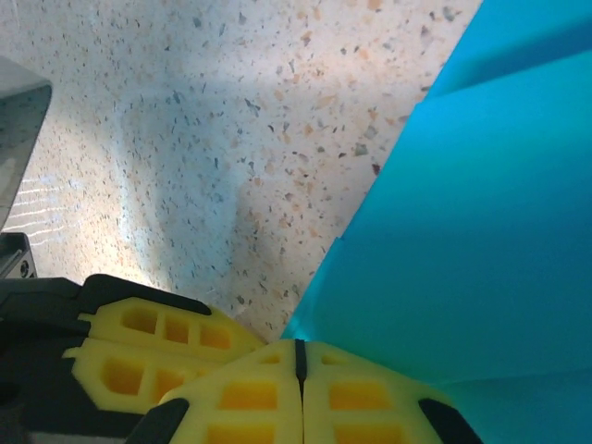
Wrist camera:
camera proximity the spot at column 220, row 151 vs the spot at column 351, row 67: the spot at column 351, row 67
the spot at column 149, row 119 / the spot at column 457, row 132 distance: 120 mm
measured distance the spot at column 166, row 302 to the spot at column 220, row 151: 52 mm
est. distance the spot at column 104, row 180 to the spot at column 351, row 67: 163 mm
